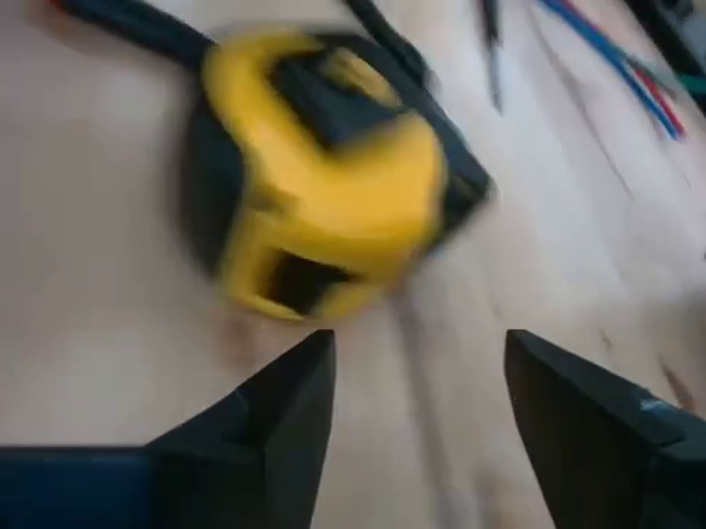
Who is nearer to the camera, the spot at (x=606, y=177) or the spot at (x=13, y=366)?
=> The spot at (x=13, y=366)
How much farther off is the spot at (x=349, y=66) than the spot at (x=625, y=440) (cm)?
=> 6.8 centimeters
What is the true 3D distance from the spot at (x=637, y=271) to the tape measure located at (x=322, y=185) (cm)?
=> 19.8 centimeters
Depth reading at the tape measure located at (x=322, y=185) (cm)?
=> 11.1 centimeters
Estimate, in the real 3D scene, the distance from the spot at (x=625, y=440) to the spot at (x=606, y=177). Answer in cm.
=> 24.9 centimeters
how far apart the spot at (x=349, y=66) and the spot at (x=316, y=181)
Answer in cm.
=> 4.0 centimeters
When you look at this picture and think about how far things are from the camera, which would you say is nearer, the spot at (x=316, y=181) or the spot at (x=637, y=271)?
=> The spot at (x=316, y=181)
